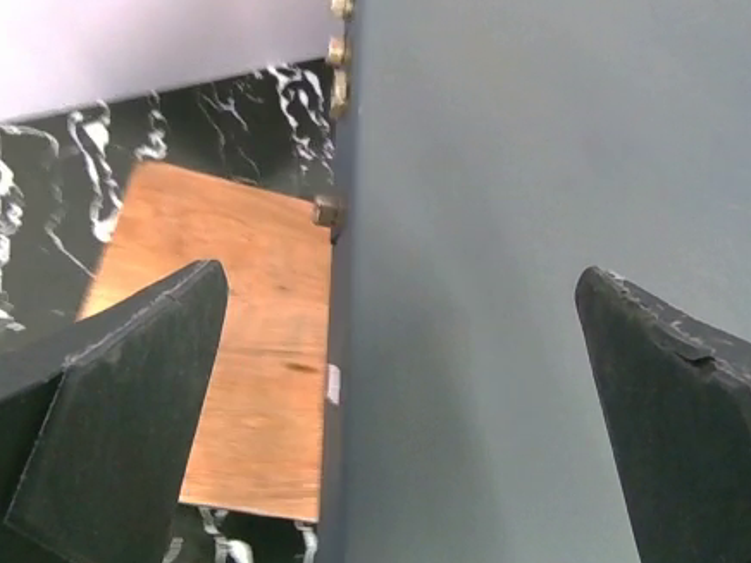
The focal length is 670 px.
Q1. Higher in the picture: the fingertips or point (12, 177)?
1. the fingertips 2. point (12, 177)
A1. 2

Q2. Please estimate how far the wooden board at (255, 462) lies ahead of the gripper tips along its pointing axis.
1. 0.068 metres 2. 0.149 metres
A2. 1

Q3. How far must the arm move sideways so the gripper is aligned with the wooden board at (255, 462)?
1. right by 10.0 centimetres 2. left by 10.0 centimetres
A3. 2

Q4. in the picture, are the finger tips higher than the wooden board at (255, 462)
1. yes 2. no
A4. 1

